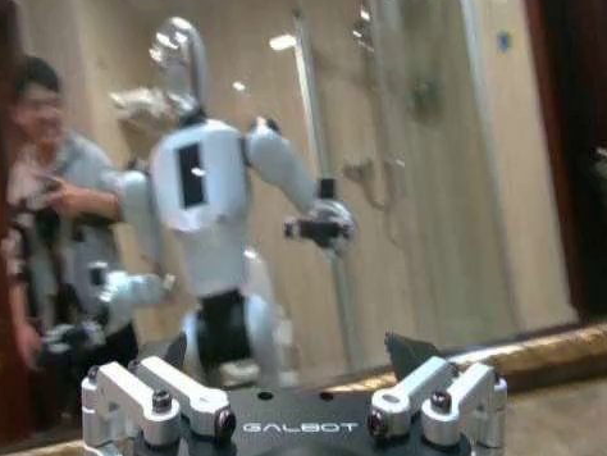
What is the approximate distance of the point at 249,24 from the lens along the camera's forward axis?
292.6 cm

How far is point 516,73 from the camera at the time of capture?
1842 mm

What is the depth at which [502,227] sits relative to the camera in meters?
2.186

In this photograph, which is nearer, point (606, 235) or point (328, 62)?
point (606, 235)

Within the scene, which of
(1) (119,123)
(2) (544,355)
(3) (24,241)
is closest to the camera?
(2) (544,355)

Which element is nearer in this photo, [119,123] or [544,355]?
[544,355]

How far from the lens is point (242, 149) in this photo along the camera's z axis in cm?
120.5

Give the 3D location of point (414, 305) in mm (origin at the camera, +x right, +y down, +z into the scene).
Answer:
(727, 383, 2854)

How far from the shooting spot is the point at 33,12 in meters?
1.941

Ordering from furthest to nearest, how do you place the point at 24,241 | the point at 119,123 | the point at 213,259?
1. the point at 119,123
2. the point at 24,241
3. the point at 213,259

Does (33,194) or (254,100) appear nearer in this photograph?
(33,194)

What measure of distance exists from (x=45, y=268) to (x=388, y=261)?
2.071m

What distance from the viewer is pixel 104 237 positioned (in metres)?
1.594

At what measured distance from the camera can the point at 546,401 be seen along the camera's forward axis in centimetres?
48.5

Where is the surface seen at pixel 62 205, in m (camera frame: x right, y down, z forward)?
(-0.900, -0.062, 1.462)

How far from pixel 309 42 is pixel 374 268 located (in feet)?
4.129

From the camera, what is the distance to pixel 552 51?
1.539m

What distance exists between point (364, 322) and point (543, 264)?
1.277m

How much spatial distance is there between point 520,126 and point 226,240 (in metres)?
1.401

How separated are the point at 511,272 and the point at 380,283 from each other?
2.997 feet

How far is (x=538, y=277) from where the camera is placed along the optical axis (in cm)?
191.3

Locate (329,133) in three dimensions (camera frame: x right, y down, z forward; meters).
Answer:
(0.176, -0.498, 2.919)

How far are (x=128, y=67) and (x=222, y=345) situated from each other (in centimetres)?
180.5
